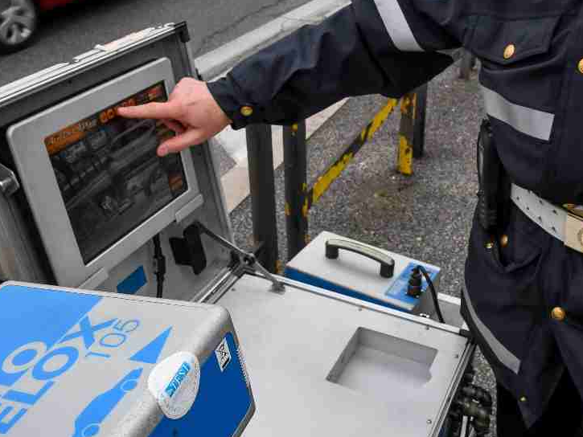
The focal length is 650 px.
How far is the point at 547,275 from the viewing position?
1293 mm

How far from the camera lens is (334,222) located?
357cm

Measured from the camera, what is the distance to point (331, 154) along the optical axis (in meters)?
4.18

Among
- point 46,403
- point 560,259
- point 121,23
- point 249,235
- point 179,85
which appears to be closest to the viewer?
point 46,403

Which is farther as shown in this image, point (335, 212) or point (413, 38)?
point (335, 212)

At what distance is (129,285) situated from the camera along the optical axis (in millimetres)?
1640

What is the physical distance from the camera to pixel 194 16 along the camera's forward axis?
674 centimetres

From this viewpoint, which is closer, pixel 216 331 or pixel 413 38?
pixel 216 331

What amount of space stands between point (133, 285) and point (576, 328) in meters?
1.04

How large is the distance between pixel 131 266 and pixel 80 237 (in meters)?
0.25

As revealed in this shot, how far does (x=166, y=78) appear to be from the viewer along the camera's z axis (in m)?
1.49

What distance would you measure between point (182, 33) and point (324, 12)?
17.4 ft

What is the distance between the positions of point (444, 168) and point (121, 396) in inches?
139

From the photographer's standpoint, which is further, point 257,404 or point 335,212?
point 335,212

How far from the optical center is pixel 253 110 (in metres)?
1.50

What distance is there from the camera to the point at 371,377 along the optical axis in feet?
5.39

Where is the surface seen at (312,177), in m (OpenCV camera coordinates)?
(0.13, -0.25, 3.98)

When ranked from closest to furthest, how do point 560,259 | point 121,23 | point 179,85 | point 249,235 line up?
point 560,259
point 179,85
point 249,235
point 121,23

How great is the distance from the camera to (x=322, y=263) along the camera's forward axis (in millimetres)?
2147

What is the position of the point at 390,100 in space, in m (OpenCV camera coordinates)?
(0.54, -0.64, 3.50)

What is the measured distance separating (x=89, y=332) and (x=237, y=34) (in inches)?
218

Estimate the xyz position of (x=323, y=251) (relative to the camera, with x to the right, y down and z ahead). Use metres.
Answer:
(0.11, 0.11, 2.21)

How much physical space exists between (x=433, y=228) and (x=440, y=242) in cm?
13
